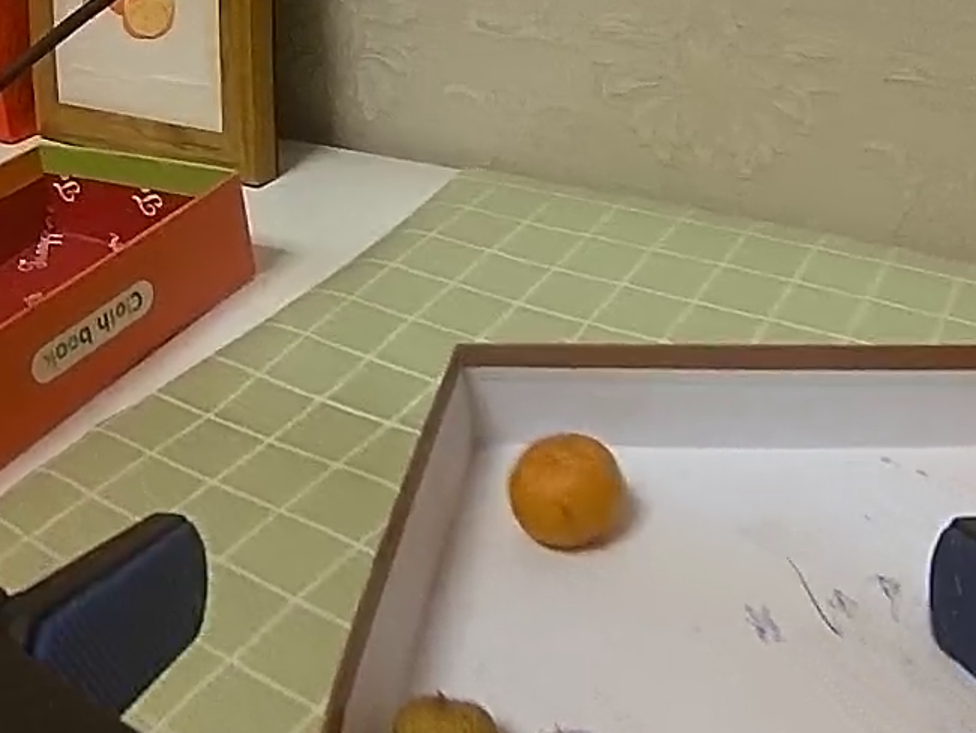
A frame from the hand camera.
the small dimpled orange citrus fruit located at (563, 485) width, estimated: 3.9 cm
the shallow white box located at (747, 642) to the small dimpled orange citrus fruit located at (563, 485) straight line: 8.1 cm
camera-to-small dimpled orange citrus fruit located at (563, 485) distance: 36.9 cm
